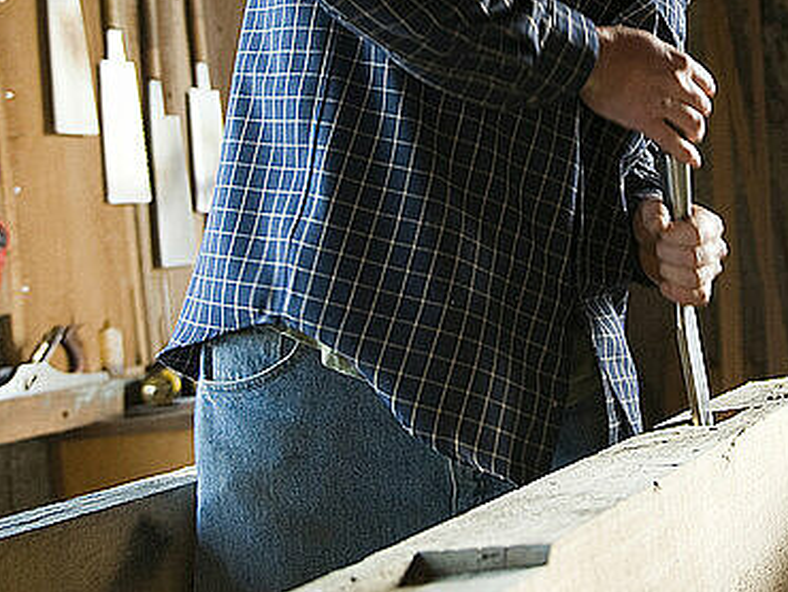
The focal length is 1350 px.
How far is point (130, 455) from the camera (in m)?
2.900
